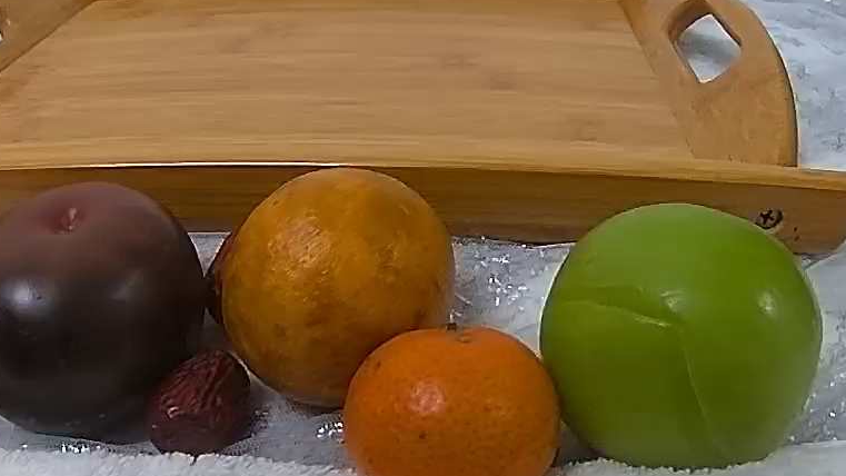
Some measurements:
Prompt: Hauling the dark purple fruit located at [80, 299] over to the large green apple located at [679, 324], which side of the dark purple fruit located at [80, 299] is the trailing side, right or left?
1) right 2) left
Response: 2

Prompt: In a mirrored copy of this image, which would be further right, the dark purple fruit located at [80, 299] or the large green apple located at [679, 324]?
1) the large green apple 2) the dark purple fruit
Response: 2

